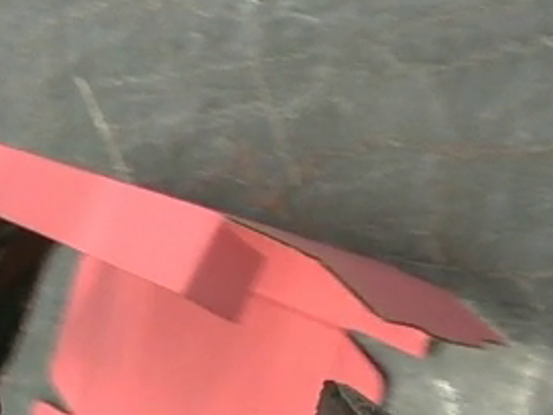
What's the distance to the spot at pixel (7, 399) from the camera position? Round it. About 37 cm.
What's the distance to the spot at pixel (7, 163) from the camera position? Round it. About 26 cm.
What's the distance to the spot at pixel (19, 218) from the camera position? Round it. About 25 cm.
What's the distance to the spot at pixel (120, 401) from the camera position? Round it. About 32 cm.
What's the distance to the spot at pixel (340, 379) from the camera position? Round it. About 26 cm.
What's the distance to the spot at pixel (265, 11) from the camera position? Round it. About 32 cm.
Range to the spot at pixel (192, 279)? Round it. About 20 cm.
